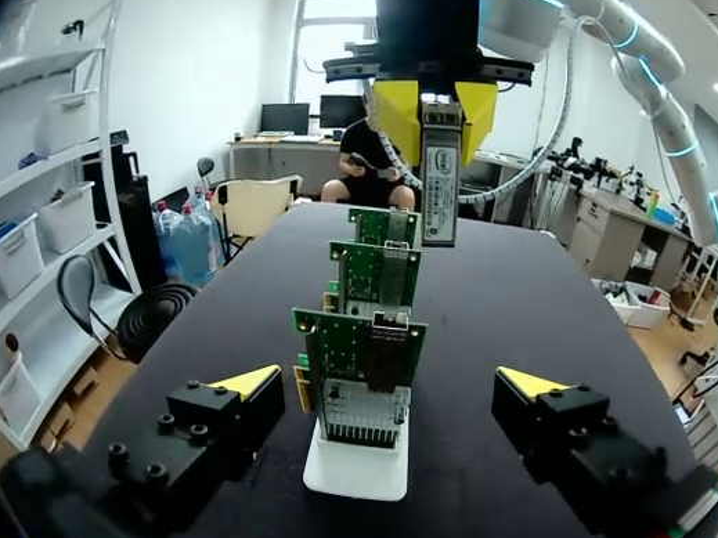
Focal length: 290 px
<question>How much greater is the camera distance to the surface at (382,430) than to the optical module at (439,183)? Use meters.</question>
<answer>0.04 metres</answer>
<question>Depth comparison between the surface at (624,162) and the surface at (231,349): which is farther?</question>
<answer>the surface at (624,162)</answer>
<question>Which one is closer to the lens, the surface at (266,90) or the surface at (208,201), in this image?</question>
<answer>the surface at (208,201)</answer>
<question>Is the surface at (170,230) more than 0.8 metres from where the picture was taken? (Y/N)</question>
<answer>Y</answer>
<question>Give me the depth of the surface at (320,186). Use meters.</question>
<answer>3.07 metres</answer>
